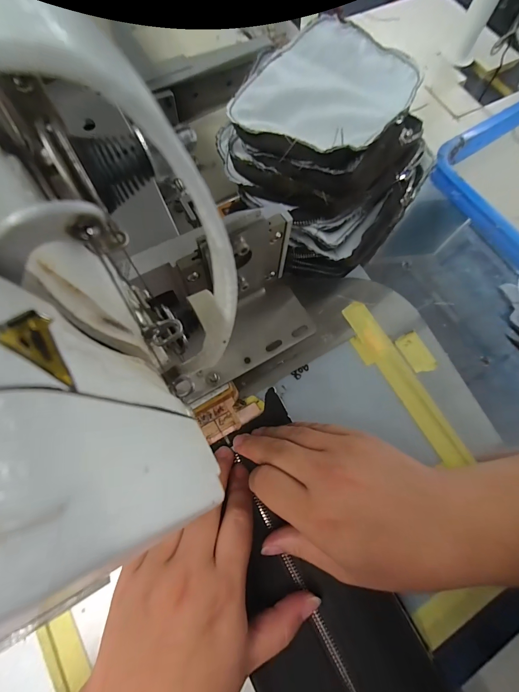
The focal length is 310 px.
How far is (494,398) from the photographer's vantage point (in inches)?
11.27

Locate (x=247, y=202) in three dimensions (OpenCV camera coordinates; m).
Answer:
(-0.011, -0.132, 0.290)

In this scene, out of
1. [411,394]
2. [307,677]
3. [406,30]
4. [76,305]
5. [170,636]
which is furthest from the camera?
[406,30]

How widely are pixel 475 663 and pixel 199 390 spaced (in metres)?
0.30

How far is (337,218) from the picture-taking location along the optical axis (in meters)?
0.27

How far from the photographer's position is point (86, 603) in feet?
0.77

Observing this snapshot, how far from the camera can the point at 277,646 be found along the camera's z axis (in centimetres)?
21.0

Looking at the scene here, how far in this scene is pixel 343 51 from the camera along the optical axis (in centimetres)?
26.5

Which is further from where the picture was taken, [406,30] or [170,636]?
[406,30]

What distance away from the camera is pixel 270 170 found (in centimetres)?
25.2

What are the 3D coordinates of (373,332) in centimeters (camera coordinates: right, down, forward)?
(11.1, -1.3, 30.6)

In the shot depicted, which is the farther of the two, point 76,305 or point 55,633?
point 55,633

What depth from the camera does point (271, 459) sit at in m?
0.22

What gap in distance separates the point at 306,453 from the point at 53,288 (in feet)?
0.61

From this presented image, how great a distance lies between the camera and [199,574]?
0.639 feet

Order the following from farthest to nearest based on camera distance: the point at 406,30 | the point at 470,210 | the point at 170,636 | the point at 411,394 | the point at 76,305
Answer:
the point at 406,30
the point at 470,210
the point at 411,394
the point at 170,636
the point at 76,305

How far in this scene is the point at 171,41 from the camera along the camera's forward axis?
0.43 meters

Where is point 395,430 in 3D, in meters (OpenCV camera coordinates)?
(0.121, 0.075, 0.280)

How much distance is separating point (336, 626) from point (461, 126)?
578 mm

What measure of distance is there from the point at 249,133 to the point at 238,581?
0.32m

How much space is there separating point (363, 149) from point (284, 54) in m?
0.12

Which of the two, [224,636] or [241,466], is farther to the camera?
[241,466]
